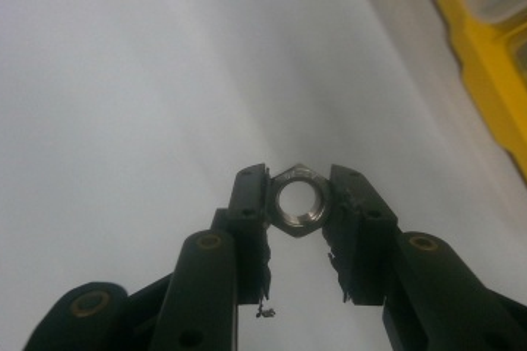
What's the camera's distance to the small steel hex nut at (302, 224)? -> 0.089 metres
How wide must the gripper open to fit around the small steel hex nut at (302, 224)? -> 0.018 metres
